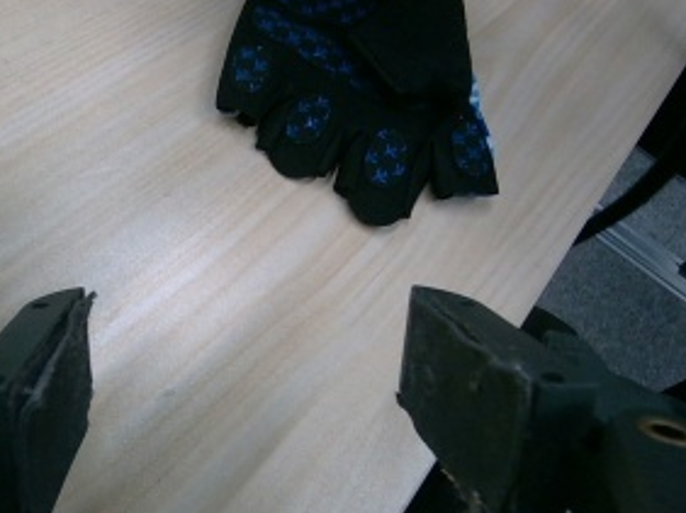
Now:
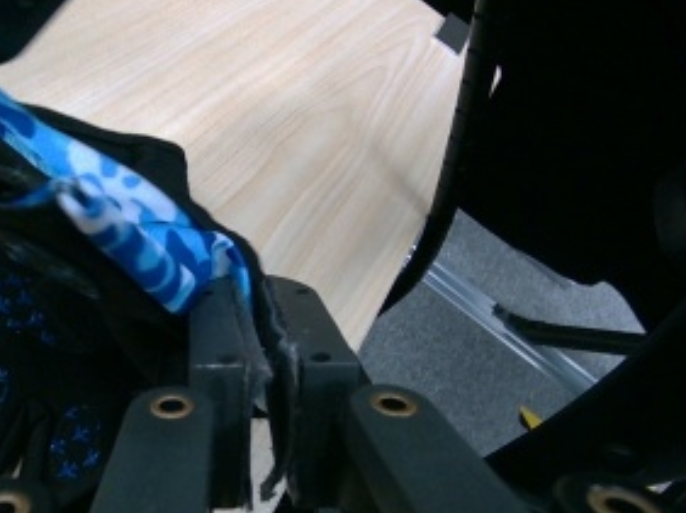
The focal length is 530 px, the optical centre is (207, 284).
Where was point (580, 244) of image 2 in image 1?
out of view
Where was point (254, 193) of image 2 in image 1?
[511, 17]
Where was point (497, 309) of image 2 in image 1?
[685, 268]
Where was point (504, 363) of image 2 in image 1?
out of view
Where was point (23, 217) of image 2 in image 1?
moved
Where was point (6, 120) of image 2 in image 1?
out of view
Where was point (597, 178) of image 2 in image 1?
out of view
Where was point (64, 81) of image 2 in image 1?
out of view
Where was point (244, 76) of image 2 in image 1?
out of view
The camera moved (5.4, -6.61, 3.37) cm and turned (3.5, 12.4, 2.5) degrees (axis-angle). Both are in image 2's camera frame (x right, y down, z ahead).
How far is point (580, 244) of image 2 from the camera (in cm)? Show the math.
Match in image 1: out of view, so can't triangulate
Depth ~ 133.7 cm
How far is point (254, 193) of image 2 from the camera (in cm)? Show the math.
Match in image 1: (511, 17)
Lens distortion: small
Corrected for the turn = (511, 17) rotated by (-3.5, -12.4, -2.5) degrees = (358, 69)
Parallax in y = 69 - 193 = -124 px
Pixels from centre = 69 - 284 = -215 px
Depth = (focal length * move down - pixels from centre * move ahead) / parallax = (530 * (-6.61) - (-215) * 3.37) / (-124) = (-3503.3 - (-724.55)) / (-124) = -2778.75 / (-124) = 22.4 cm
